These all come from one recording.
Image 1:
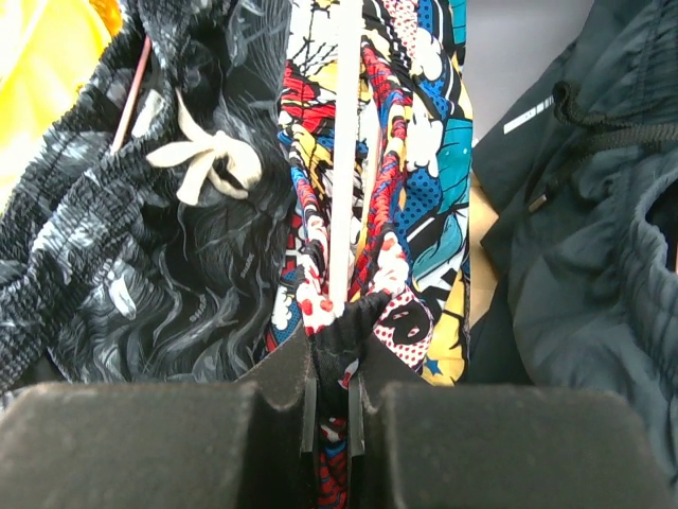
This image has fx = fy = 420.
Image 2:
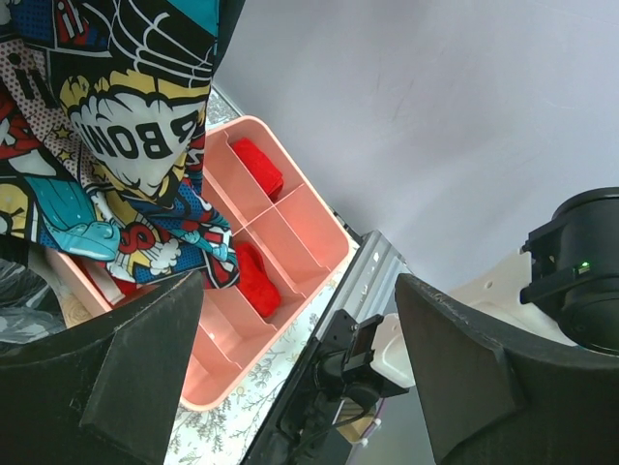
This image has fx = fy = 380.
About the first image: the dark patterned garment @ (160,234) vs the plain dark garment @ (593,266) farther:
the dark patterned garment
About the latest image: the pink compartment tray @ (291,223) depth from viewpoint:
0.529 meters
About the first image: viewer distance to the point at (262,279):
0.428 meters
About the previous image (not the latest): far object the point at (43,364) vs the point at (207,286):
the point at (207,286)
